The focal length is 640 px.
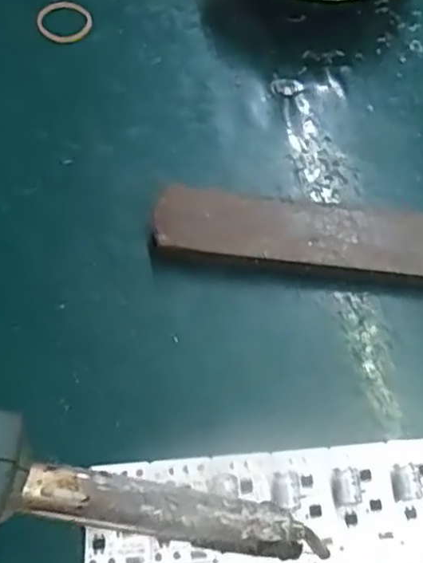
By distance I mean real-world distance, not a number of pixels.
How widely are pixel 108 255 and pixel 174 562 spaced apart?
0.139 metres

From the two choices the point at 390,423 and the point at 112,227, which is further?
the point at 112,227

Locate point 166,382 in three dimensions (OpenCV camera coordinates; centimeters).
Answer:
(-2.0, 4.5, 29.4)

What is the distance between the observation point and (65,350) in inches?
11.84

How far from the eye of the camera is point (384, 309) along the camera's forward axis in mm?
301

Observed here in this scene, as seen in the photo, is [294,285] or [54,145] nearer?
[294,285]

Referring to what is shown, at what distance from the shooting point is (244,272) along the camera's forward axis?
0.300 m

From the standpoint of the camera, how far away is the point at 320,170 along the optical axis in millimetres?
329

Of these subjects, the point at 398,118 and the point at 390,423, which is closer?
the point at 390,423

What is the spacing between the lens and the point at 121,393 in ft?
0.963

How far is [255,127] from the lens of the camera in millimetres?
339

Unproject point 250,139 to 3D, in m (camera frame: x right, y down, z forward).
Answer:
(0.021, -0.077, 0.336)

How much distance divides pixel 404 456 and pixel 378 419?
0.062ft

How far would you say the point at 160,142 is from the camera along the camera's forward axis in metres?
0.338

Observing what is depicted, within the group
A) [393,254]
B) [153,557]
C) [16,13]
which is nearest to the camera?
[153,557]

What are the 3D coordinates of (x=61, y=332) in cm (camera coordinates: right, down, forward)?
(-6.9, 2.3, 30.4)

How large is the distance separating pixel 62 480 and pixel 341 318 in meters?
0.161

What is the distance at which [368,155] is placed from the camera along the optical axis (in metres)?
0.337

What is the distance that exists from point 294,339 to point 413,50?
19.7cm

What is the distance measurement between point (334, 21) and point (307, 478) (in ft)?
0.856

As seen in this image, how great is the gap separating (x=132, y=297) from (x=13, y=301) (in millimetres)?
55

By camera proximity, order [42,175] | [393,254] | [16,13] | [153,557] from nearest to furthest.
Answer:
[153,557]
[393,254]
[42,175]
[16,13]

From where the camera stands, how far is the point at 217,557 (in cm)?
26.3
